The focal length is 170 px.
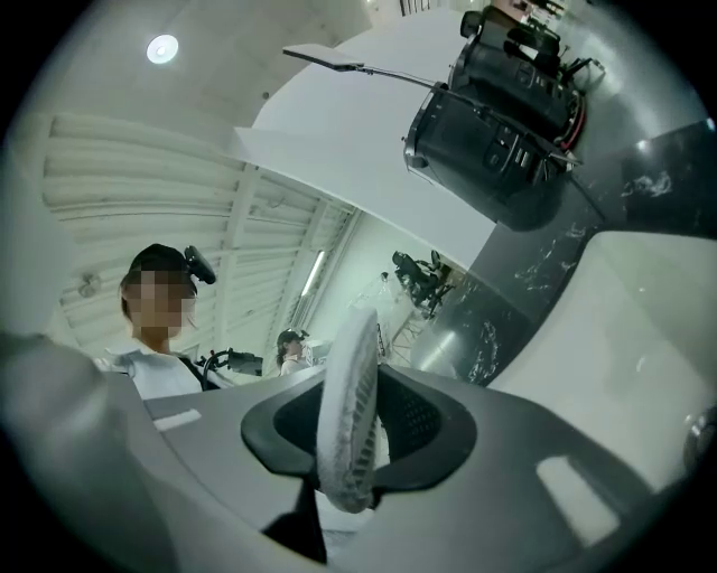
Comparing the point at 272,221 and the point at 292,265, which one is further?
the point at 292,265

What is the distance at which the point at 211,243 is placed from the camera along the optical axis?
60.16 inches

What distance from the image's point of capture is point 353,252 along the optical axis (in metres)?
4.466

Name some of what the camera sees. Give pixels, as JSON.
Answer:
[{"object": "slipper", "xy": [345, 392]}]

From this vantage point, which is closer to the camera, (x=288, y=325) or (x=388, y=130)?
(x=388, y=130)

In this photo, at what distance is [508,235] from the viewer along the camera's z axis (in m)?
0.282

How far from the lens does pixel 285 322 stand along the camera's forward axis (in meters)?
4.294

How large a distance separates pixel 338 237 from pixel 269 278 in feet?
7.084

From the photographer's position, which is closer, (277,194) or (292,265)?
(277,194)

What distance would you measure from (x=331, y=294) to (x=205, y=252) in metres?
3.589

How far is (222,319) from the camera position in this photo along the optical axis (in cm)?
201.2

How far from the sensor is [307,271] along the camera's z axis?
3644mm

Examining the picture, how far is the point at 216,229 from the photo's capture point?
1515mm

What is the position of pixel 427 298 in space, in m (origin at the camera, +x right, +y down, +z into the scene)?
(1.059, 0.248, 2.587)

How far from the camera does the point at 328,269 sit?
4617 millimetres

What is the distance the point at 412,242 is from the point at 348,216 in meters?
1.750

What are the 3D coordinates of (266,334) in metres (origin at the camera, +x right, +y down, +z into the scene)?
(-2.389, 1.300, 3.863)

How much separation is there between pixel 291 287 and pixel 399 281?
233.5 centimetres
